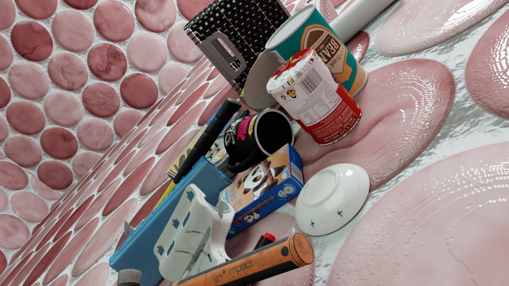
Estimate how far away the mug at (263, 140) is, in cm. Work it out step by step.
Opposite edges: (226, 165), (293, 128)
Physical span: about 13.0 cm
Span in the image = sqrt((293 - 226)^2 + (165 - 128)^2) = 77 px
Focal length: about 360 px
Depth = focal length * physical span / span in the image = 360 * 13.0 / 77 = 60.8 cm
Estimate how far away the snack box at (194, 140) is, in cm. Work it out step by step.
Opposite edges: (236, 111), (170, 178)
Physical span: about 21.0 cm
Span in the image = sqrt((236 - 170)^2 + (178 - 111)^2) = 94 px
Depth = focal length * physical span / span in the image = 360 * 21.0 / 94 = 80.4 cm
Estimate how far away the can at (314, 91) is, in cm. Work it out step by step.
Opposite edges: (283, 63), (346, 135)
Physical span: about 14.0 cm
Span in the image = sqrt((346 - 283)^2 + (135 - 63)^2) = 96 px
Depth = focal length * physical span / span in the image = 360 * 14.0 / 96 = 52.5 cm
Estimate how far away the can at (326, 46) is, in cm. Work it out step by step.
Opposite edges: (291, 15), (355, 96)
Physical span: about 16.8 cm
Span in the image = sqrt((355 - 291)^2 + (96 - 15)^2) = 103 px
Depth = focal length * physical span / span in the image = 360 * 16.8 / 103 = 58.7 cm
